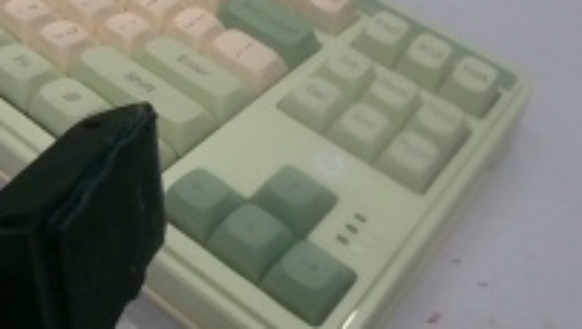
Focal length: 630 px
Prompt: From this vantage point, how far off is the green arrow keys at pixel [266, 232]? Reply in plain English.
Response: About 17.2 cm.

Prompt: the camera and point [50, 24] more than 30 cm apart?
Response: nope

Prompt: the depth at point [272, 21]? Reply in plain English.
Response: The depth is 23.2 cm.

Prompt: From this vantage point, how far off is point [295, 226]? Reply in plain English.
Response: I'd estimate 18.0 cm.

